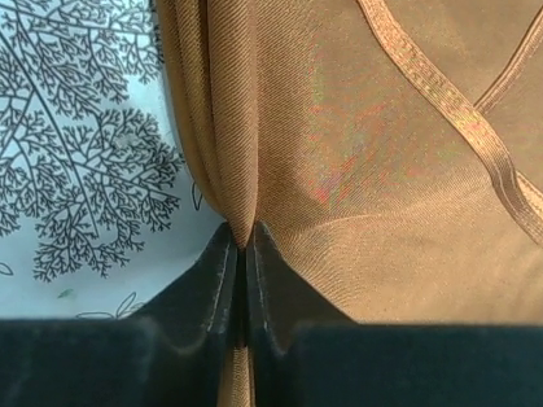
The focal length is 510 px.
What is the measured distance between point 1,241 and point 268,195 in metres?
0.072

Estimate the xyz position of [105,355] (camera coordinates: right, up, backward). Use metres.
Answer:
(-0.011, -0.010, -0.034)

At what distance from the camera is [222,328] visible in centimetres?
8.8

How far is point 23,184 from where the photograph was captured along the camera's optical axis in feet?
0.394

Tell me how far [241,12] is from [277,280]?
2.45 inches

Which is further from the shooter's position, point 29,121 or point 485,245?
point 485,245

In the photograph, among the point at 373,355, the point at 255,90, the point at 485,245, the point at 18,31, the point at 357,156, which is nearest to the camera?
the point at 373,355

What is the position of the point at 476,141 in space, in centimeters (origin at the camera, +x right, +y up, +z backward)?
(7.2, 2.2, -18.1)

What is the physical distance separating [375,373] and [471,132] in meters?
0.162

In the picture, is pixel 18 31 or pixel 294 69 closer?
pixel 18 31

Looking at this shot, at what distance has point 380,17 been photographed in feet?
0.474

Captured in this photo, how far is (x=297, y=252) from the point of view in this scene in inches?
6.39

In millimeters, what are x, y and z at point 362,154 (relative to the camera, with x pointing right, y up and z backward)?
(28, 15, -159)

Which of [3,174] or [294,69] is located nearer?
[3,174]

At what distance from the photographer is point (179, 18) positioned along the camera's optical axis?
0.383 feet

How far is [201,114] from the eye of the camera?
0.128 metres

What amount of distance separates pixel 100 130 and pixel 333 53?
0.220ft

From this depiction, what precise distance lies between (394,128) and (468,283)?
84 mm

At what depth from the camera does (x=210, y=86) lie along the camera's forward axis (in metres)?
0.126

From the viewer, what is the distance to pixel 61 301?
0.138m

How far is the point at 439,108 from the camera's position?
0.550ft

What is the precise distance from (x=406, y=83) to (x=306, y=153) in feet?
0.132

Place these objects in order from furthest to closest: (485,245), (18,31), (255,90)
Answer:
(485,245)
(255,90)
(18,31)
